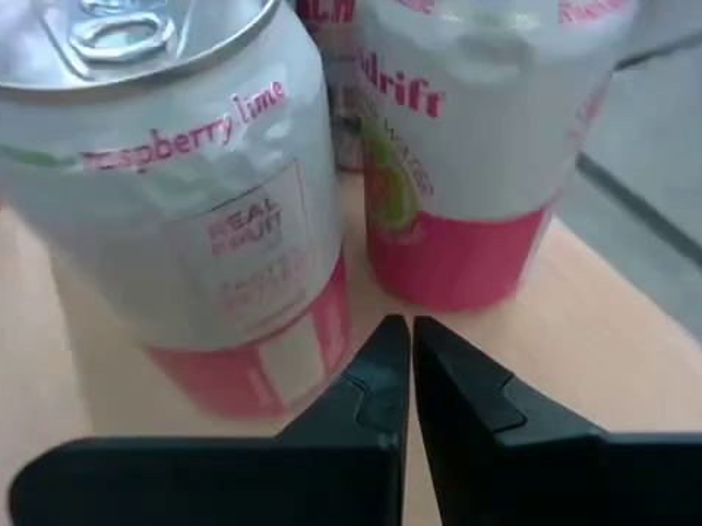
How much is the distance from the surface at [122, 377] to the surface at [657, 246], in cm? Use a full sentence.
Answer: The real-world distance between the surface at [122, 377] and the surface at [657, 246] is approximately 158.9 centimetres.
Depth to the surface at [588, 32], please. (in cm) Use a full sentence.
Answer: The distance between the lens and the surface at [588, 32] is 9.7 centimetres.
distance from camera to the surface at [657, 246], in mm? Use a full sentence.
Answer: The surface at [657, 246] appears at a camera distance of 1395 millimetres.
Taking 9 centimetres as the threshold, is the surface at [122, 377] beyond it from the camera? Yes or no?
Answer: yes
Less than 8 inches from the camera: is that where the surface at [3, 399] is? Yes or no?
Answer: no
